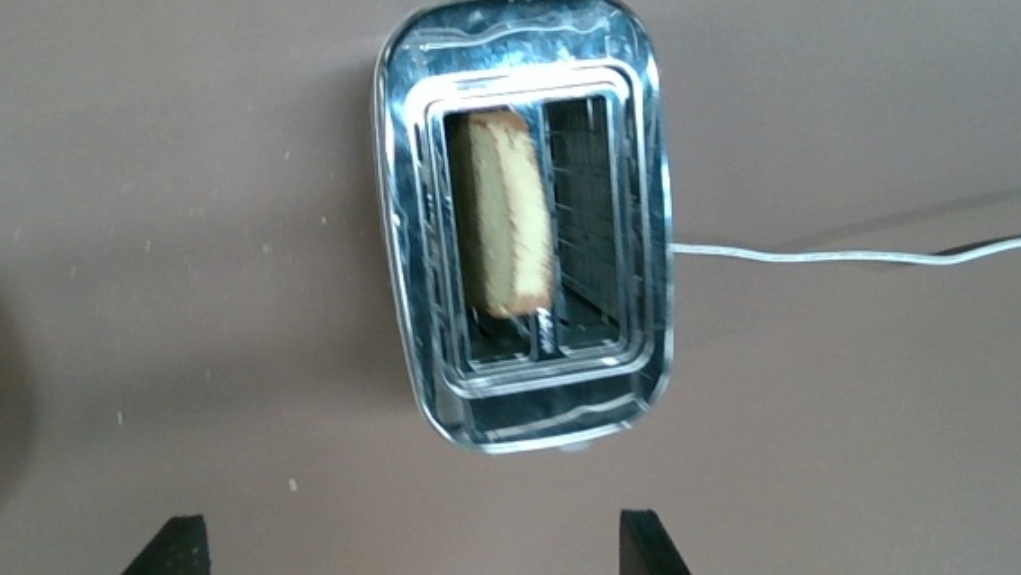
the slice @ (496,173) observed depth (inches): 13
the slice @ (496,173) end-to-end length (inches): 4
